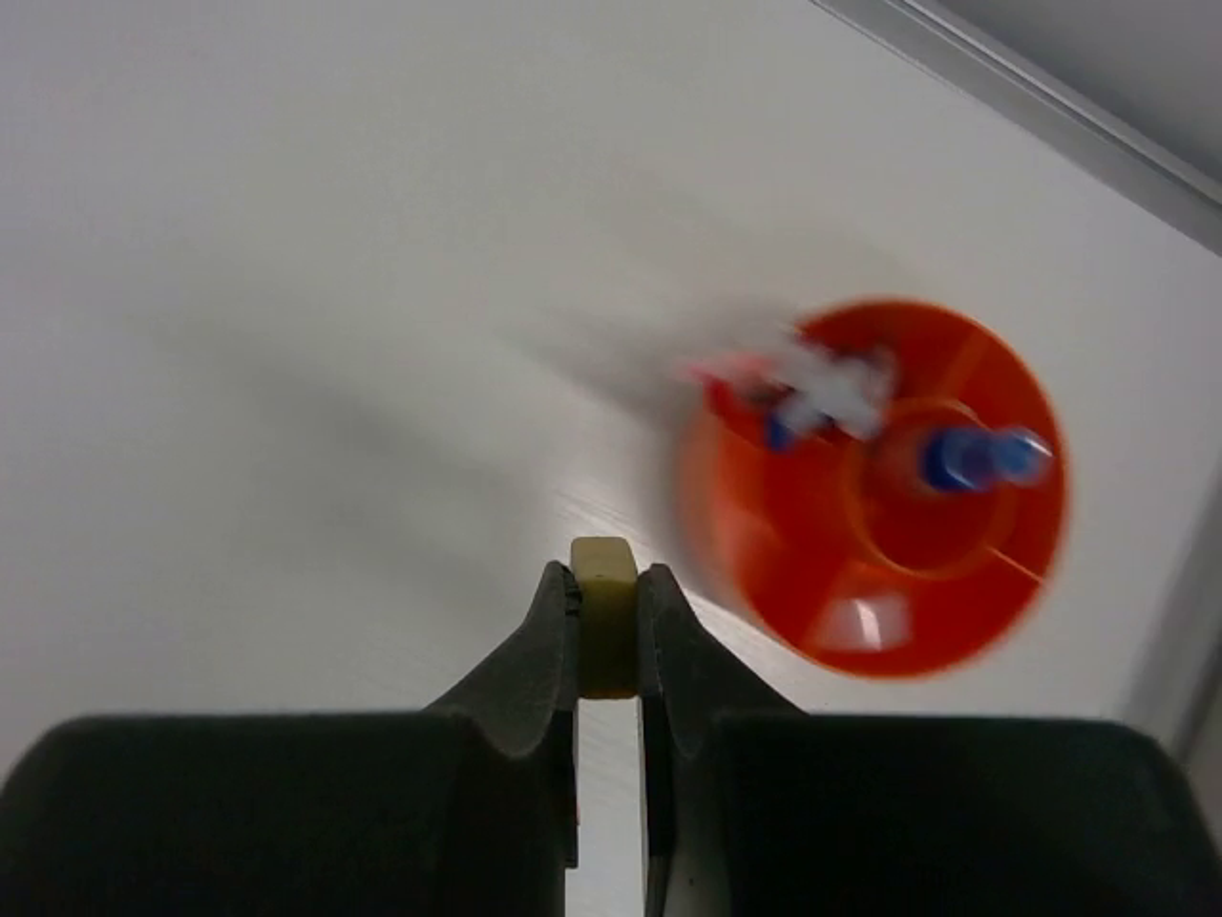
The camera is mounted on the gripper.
Prompt: ok so the blue-capped bottle and the tub, which one is further away from the camera in this shot
Response: Looks like the tub.

Prompt: Need to know how long the blue-capped bottle is before moving on. (in centimeters)
Response: close to 4.1cm

Prompt: Measure the width of the blue-capped bottle from the image. (in centimeters)
Response: Maybe 1.9cm.

Prompt: What depth would a depth sensor at the camera report for the small beige block in centimeters?
Response: About 12.6cm.

